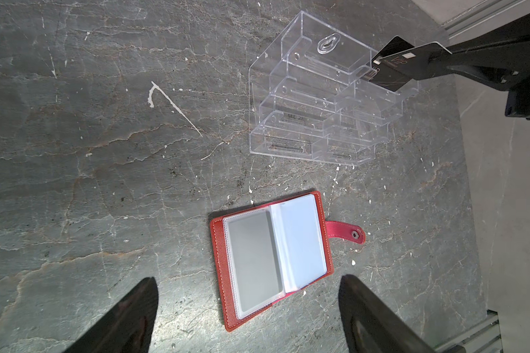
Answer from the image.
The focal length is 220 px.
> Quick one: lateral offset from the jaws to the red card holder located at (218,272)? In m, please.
left: 0.03
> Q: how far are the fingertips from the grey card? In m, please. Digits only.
0.15
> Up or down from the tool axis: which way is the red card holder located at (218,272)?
down
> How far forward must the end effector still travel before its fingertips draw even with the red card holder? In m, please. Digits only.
0.09
